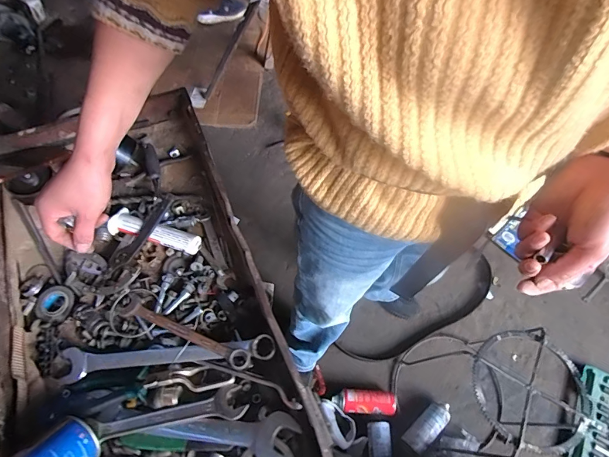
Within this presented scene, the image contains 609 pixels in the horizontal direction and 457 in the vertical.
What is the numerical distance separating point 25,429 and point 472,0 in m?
0.609

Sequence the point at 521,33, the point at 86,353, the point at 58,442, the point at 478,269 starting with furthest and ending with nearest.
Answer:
the point at 478,269, the point at 86,353, the point at 58,442, the point at 521,33

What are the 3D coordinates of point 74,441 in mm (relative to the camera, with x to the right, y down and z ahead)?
(-257, 237, 413)

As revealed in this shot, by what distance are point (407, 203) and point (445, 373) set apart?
1003 millimetres

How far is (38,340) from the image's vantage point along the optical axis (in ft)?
1.689

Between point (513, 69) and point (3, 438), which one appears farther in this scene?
point (3, 438)

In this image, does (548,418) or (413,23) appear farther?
(548,418)

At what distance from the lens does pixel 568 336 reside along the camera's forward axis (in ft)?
4.209

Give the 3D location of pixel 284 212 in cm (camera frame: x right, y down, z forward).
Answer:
(-7.8, -6.3, 144.0)

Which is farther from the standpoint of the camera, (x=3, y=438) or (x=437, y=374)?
(x=437, y=374)

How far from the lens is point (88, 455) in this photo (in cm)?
42.1

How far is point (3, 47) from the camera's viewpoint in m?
1.696

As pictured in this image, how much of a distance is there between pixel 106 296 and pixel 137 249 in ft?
0.272

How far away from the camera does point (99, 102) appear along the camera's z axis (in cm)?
38.1

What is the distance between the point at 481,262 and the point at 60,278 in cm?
131.2

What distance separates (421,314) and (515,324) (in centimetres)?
33.1

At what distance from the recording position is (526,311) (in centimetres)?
131.4

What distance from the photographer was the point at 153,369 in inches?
19.86

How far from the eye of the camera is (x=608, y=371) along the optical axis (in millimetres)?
1217

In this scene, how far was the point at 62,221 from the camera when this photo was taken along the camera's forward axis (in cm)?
42.8

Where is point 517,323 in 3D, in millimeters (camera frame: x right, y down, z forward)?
(739, 328, 1287)

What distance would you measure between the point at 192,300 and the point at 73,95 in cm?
172.4

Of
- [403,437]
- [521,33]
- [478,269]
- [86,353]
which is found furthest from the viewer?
[478,269]
